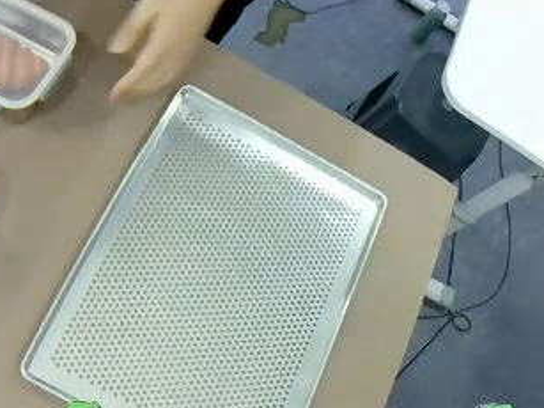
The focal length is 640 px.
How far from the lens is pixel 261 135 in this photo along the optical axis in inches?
32.07

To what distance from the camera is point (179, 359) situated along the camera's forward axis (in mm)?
694

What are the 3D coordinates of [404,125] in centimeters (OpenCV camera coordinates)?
(31.3, -18.8, 149.2)

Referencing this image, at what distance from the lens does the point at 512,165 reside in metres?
2.09

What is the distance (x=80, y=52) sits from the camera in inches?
30.75

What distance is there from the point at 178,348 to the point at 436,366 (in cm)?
126.7

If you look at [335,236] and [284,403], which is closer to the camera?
[284,403]

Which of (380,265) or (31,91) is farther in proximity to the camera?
(380,265)

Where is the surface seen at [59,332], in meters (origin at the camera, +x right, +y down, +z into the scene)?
(-0.232, 0.137, 0.663)

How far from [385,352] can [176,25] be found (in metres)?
0.46

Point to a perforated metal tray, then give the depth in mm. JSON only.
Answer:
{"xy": [209, 279], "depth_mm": 735}

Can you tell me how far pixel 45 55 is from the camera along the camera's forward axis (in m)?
0.76

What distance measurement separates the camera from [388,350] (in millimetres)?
778

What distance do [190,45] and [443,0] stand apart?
72.20 inches

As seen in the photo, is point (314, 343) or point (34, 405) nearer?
point (34, 405)

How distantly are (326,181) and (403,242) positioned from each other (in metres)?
0.13

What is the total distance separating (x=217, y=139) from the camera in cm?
79.8

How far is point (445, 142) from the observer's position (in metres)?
1.49
